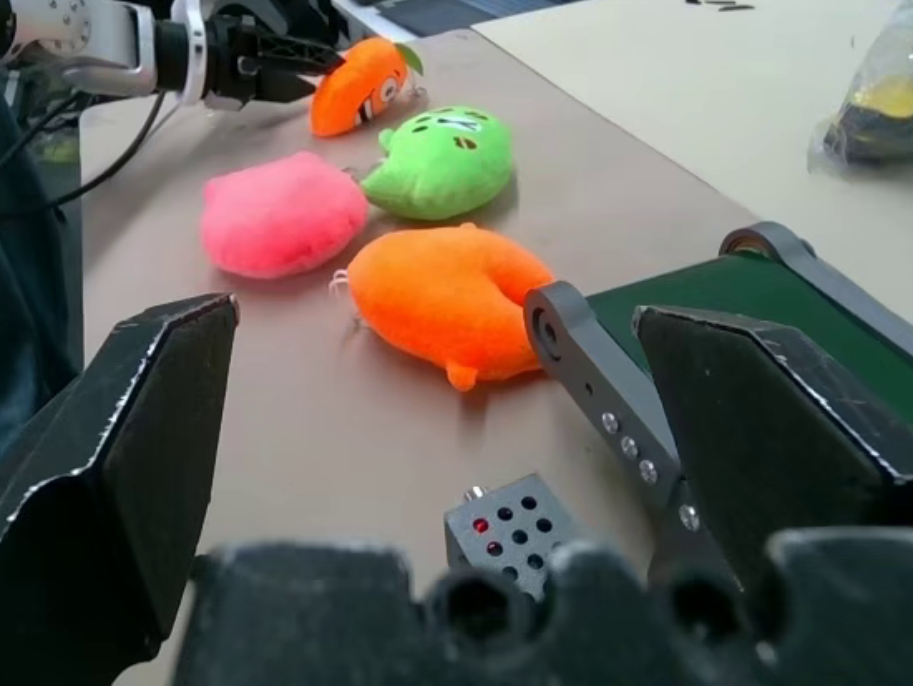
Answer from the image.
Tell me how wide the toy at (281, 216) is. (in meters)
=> Probably around 0.095 meters.
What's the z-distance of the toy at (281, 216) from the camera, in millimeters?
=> 362 millimeters from the camera.
